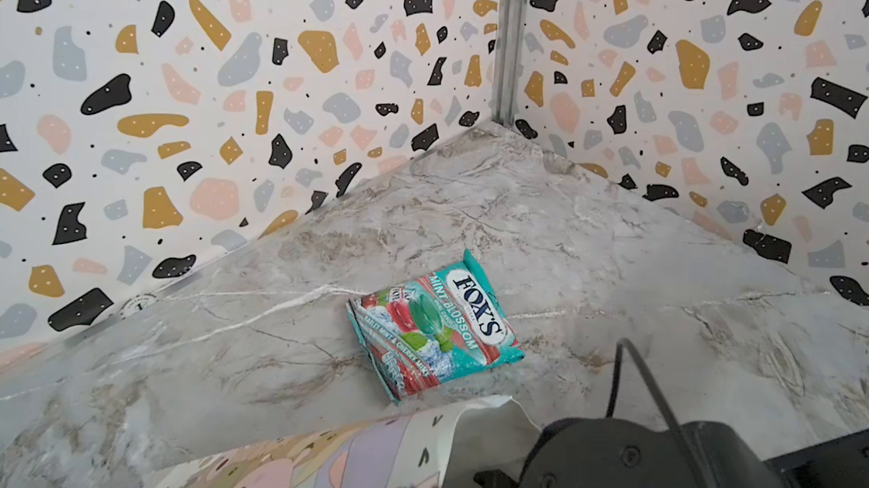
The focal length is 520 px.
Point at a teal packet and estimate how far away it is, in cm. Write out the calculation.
Pixel: (433, 326)
Opposite edges: (370, 356), (498, 303)
Size in the image = sqrt((498 - 370)**2 + (356 - 303)**2) = 139 px
True size ~ 14.0 cm
Depth = focal length * true size / size in the image = 520 * 14.0 / 139 = 52.4 cm
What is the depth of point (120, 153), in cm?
51.9
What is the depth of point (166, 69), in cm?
51.6
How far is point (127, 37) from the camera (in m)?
0.480
